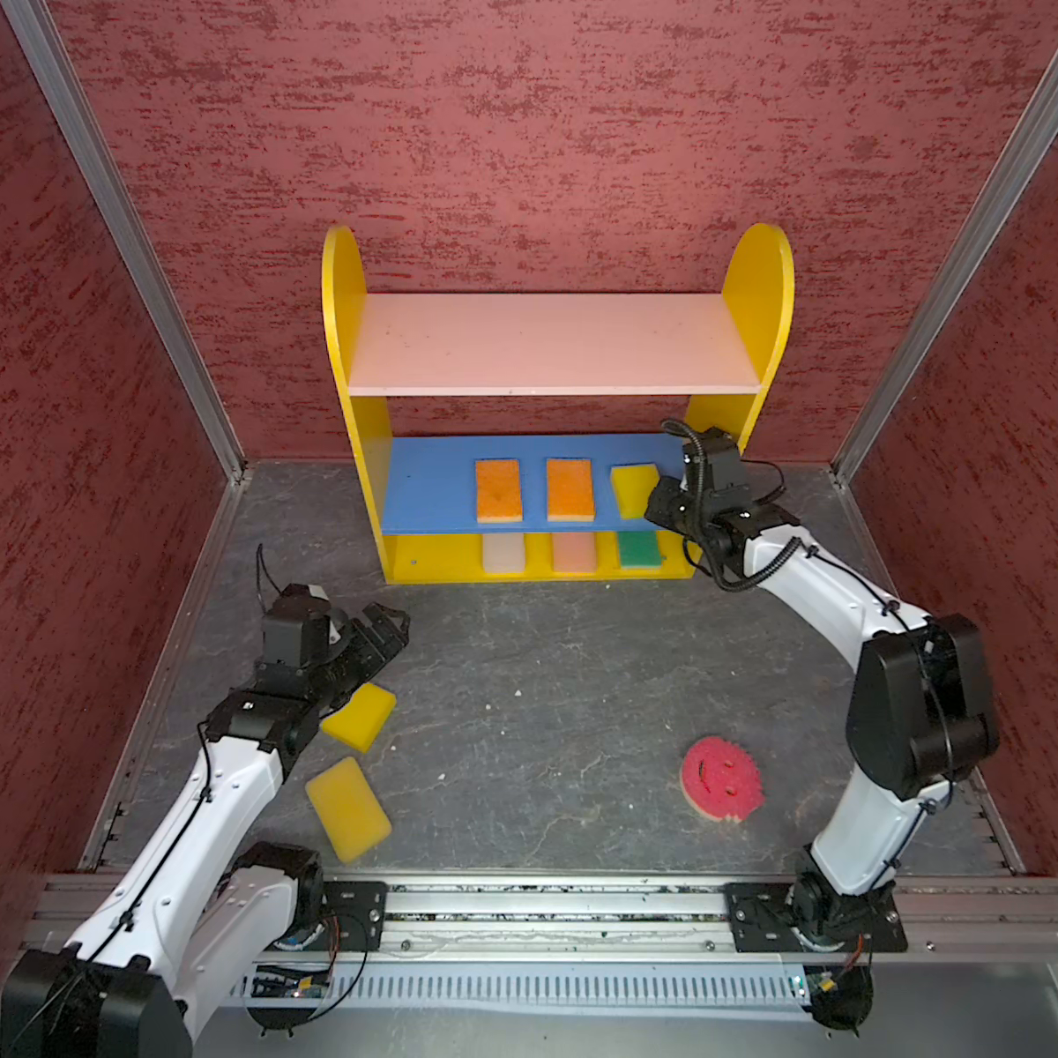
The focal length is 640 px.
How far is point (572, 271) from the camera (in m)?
0.961
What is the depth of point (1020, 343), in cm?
85.9
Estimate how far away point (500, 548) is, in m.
1.066
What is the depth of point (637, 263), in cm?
95.2
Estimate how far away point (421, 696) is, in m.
0.935
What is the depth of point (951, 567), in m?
0.984
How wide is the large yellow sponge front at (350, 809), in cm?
7.9
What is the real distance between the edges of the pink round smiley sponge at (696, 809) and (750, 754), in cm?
10.4
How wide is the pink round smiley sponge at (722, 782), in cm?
11.0
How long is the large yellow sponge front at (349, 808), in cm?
12.0
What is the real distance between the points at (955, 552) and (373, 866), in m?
0.950
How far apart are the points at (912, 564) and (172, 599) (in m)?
1.240
